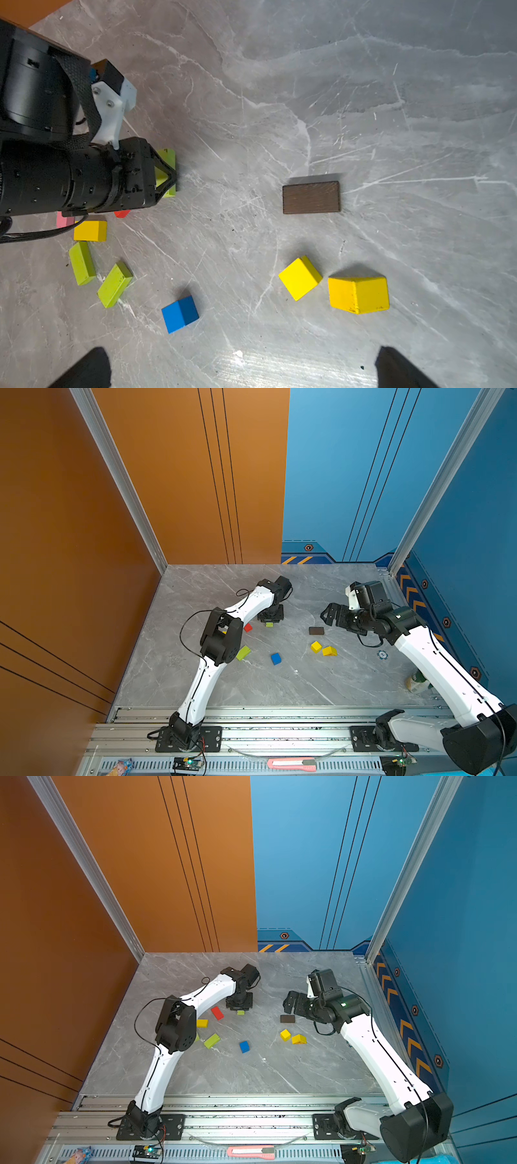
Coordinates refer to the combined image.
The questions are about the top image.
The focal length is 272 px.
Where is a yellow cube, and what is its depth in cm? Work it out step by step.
Position in the image: (300, 277)
Endpoints: (286, 288), (313, 267)
Size in the image = sqrt((313 - 286)**2 + (288 - 267)**2) = 34 px
Actual size ~ 3.4 cm
Distance from the camera = focal length * actual size / size in the image = 272 * 3.4 / 34 = 27.2 cm
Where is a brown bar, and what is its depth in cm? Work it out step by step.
Position in the image: (311, 197)
Endpoints: (283, 199), (339, 196)
Size in the image = sqrt((339 - 283)**2 + (199 - 196)**2) = 56 px
Actual size ~ 5.9 cm
Distance from the camera = focal length * actual size / size in the image = 272 * 5.9 / 56 = 28.7 cm
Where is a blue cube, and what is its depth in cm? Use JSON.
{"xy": [179, 312], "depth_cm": 33.2}
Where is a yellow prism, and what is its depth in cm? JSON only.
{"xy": [358, 293], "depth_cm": 25.1}
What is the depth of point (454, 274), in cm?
24.3
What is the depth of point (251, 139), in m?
0.34
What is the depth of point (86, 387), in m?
0.08
